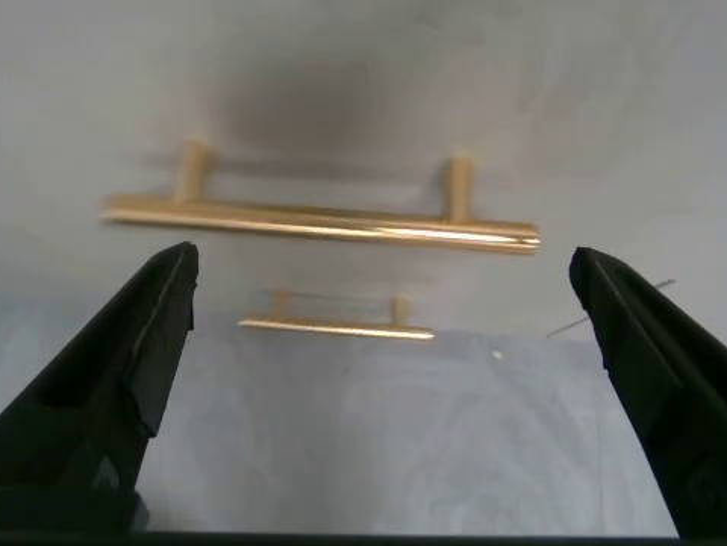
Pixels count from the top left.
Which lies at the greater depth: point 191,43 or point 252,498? As for point 191,43 and point 252,498, the farther away is point 252,498.
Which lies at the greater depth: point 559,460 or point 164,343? As for point 559,460 and point 164,343, the farther away is point 559,460.
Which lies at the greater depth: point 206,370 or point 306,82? As for point 206,370 and point 306,82, the farther away is point 206,370.
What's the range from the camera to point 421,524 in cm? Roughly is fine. From the lens, point 421,524 is about 54 cm away.
